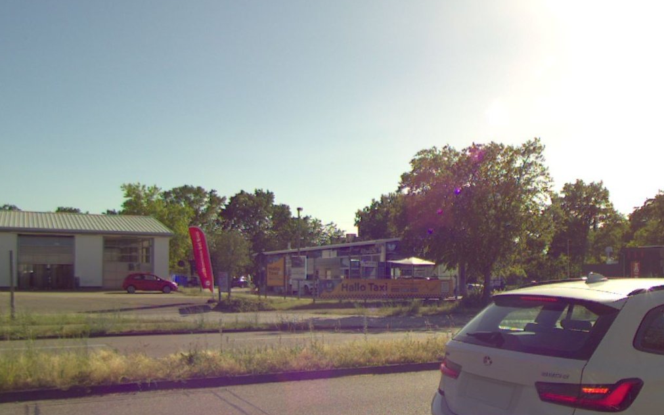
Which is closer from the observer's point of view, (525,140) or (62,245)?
(525,140)

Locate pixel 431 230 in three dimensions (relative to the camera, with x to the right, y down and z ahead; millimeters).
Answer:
(4753, 1033, 30430)

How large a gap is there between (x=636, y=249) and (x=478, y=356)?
78838mm

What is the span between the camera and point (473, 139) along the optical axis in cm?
3275

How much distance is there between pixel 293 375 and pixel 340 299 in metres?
24.5

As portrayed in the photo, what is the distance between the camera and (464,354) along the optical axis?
12.8 ft

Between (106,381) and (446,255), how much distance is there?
24.7 meters

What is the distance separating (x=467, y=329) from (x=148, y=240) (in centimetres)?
5505

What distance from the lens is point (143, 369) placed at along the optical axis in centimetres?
840

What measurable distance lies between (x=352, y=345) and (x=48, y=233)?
49.1m

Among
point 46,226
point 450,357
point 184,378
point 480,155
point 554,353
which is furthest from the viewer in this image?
point 46,226

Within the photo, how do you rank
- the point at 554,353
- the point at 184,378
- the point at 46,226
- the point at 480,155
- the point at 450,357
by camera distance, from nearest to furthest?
the point at 554,353 < the point at 450,357 < the point at 184,378 < the point at 480,155 < the point at 46,226

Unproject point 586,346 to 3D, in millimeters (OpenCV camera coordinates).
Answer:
(1368, 711, 3312)

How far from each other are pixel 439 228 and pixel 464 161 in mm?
4658

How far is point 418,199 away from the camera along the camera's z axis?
109 feet

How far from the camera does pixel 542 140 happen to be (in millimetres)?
32672

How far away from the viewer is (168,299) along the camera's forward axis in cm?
3183

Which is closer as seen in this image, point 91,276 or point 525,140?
point 525,140

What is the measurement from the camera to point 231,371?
28.3 ft

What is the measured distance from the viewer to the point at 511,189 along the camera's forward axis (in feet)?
107

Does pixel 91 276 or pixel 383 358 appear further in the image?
pixel 91 276

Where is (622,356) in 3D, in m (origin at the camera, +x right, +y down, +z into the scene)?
(1.56, 0.76, 3.28)

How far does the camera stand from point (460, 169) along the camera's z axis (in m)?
29.9
